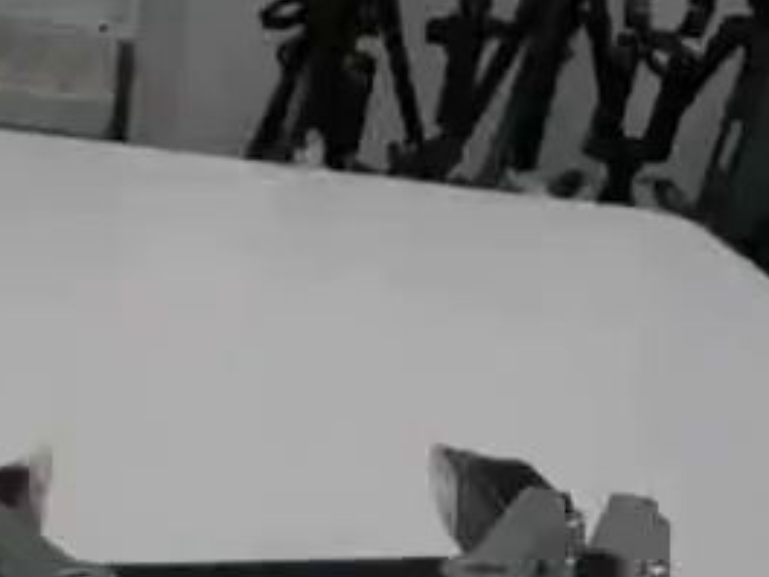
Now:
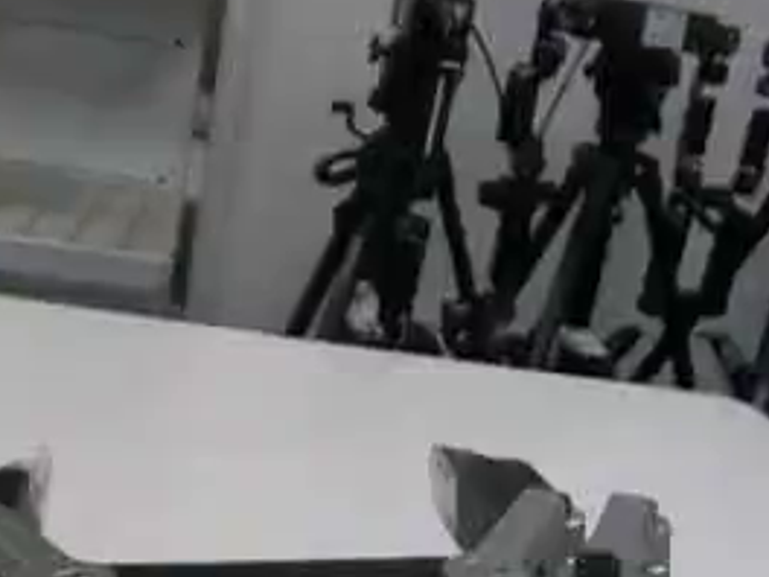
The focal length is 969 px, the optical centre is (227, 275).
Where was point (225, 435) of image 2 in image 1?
[160, 245]
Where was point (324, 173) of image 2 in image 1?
[269, 18]
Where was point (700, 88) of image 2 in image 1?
out of view
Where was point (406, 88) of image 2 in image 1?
out of view
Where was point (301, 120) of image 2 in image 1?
out of view
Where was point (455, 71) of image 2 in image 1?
out of view
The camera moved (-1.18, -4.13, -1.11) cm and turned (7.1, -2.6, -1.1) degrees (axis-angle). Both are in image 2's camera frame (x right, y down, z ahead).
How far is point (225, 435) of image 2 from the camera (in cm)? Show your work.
In image 1: (160, 245)
Lens distortion: small
With the camera's turn undone = (160, 245) rotated by (-7.1, 2.6, 1.1) degrees = (203, 364)
Shift in y = 364 - 435 = -71 px
Pixels from centre = 364 - 275 = 89 px
Depth = (focal length · move down - pixels from centre · move ahead) / shift = (969 · (-4.13) - 89 · (-1.11)) / (-71) = (-4001.97 - (-98.79)) / (-71) = -3903.18 / (-71) = 55.0 cm
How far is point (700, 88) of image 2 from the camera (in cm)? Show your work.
In image 1: out of view, so can't triangulate
Depth ≈ 124.2 cm
